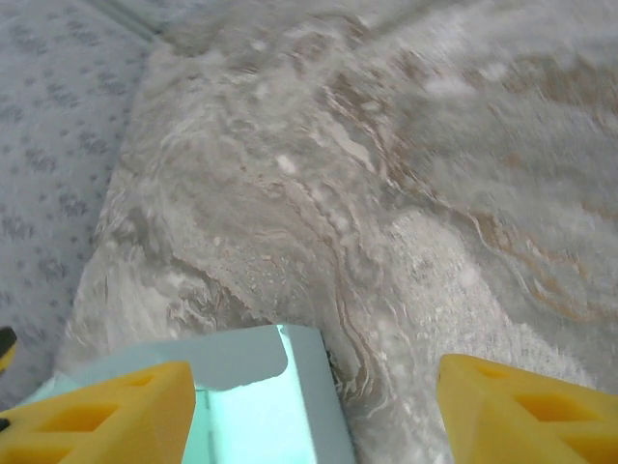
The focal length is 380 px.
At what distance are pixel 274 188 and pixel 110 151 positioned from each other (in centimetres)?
48.0

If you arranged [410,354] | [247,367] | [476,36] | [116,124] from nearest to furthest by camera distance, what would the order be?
[247,367] < [410,354] < [476,36] < [116,124]

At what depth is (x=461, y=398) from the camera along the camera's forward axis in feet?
0.264

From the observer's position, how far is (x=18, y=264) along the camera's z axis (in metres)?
0.604

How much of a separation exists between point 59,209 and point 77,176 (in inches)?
2.54

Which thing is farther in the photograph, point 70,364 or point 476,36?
point 70,364

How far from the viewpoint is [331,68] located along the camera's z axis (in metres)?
0.349

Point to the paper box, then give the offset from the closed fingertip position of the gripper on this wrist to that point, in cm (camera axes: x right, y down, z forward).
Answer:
(261, 406), offset (-4.1, 10.5, 20.9)

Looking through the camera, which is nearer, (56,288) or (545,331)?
(545,331)

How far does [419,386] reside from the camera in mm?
229

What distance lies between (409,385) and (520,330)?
0.242 ft

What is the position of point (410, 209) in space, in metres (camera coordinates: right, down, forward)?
(0.070, -0.016, 0.262)

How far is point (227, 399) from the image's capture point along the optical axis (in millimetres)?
329

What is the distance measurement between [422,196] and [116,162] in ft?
1.906

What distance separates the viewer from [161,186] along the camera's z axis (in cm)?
51.9

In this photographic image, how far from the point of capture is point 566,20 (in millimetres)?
223

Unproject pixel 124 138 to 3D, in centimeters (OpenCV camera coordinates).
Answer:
(-32.8, -16.5, 66.0)

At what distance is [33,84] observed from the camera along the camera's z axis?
0.601 meters
